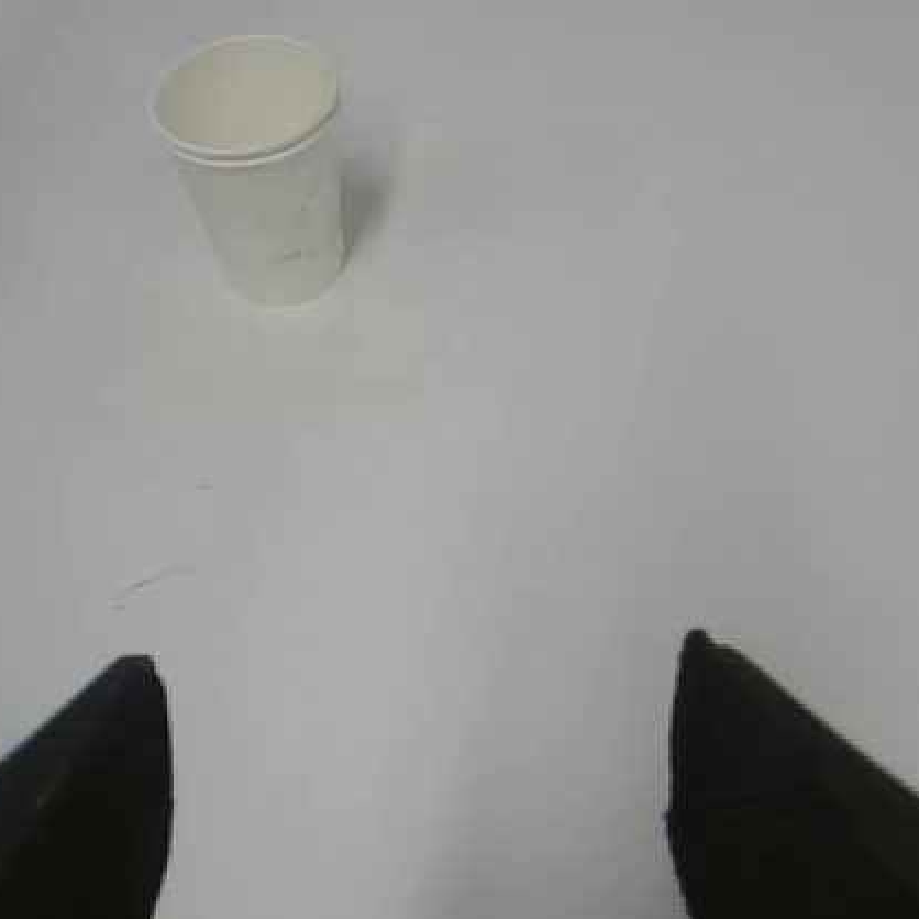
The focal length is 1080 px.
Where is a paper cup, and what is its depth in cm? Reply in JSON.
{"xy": [245, 108], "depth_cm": 43.9}
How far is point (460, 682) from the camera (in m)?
0.36
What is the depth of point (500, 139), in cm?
52.5
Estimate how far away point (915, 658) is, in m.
0.35
